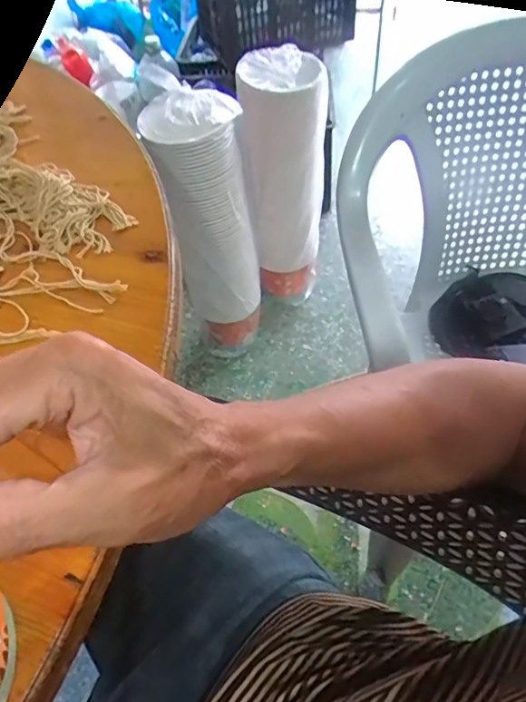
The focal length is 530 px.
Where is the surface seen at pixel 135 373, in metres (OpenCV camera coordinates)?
(-0.046, 0.008, 0.190)

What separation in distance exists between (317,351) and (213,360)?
260 mm

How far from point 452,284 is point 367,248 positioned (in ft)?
0.95

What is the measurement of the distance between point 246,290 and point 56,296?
0.73 metres

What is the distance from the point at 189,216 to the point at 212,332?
0.35m

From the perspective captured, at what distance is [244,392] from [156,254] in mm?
823

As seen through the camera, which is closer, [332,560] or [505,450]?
[505,450]

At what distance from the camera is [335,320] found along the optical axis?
1.36 metres

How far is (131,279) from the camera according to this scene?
44.9 cm

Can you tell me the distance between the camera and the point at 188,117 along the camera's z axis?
0.84 m

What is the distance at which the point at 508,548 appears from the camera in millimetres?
402

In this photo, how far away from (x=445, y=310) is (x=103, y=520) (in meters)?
0.79

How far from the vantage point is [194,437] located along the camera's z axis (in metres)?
0.20

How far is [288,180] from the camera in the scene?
1076mm

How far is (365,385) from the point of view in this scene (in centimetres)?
30.0

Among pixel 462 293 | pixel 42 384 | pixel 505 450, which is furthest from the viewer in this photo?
pixel 462 293

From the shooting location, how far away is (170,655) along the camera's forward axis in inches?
17.02

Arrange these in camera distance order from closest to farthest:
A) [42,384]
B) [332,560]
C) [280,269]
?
[42,384]
[332,560]
[280,269]

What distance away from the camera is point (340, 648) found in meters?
0.41

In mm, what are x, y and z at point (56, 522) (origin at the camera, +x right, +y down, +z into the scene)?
(-63, 52, 161)

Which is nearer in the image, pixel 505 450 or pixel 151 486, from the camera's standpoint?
pixel 151 486

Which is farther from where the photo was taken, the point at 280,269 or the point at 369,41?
the point at 369,41

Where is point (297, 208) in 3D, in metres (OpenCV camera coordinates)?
(0.075, -0.306, 1.135)
